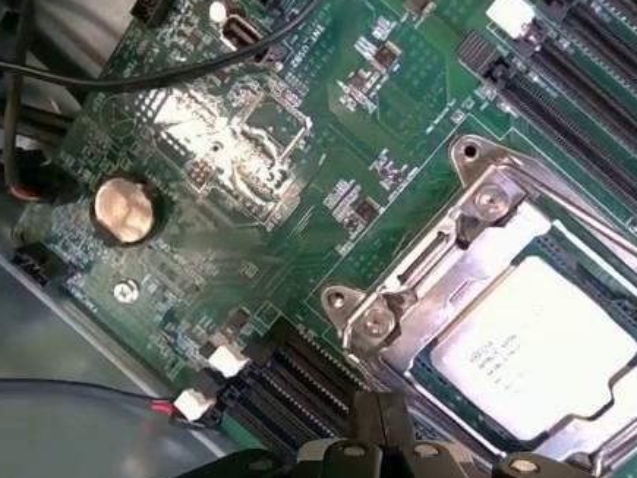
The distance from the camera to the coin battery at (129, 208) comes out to eighteen centimetres.
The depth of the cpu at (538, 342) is fifteen centimetres.
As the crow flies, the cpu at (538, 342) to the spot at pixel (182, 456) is eleven centimetres.
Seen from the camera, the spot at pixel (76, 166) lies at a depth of nineteen centimetres.
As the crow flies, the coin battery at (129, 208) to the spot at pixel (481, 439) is thirteen centimetres.
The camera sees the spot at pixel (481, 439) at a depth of seventeen centimetres.
